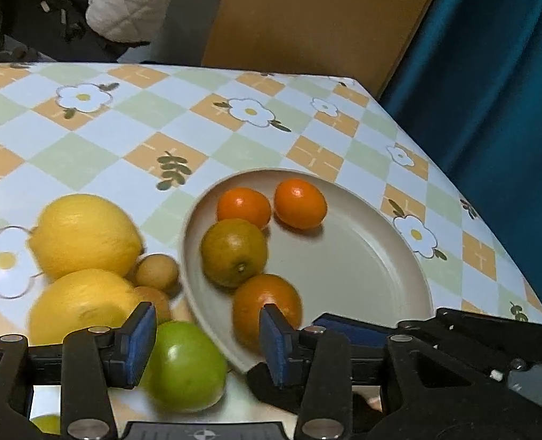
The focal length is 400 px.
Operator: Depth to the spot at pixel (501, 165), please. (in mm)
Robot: The camera is 534 millimetres from the spot at pixel (501, 165).
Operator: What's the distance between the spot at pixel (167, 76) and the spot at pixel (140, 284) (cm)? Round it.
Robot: About 29 centimetres, straight-line.
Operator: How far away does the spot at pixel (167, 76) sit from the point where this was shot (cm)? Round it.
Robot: About 43 centimetres from the camera.
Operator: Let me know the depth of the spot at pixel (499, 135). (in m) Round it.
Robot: Close to 0.53 metres.
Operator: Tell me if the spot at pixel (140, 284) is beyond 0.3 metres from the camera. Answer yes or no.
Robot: No.
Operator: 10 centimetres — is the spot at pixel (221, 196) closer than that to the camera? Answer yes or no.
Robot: No.
